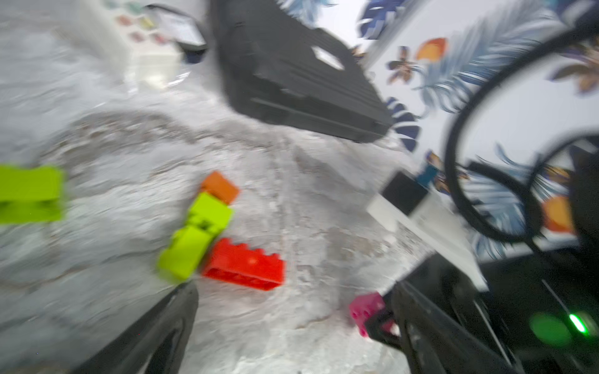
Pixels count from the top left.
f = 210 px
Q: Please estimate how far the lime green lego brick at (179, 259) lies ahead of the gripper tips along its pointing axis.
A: Something like 4.3 cm.
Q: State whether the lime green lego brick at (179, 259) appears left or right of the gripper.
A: Looks like left.
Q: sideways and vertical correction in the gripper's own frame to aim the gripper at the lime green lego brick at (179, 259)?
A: Move the gripper 7.9 cm to the left and 2.5 cm down.
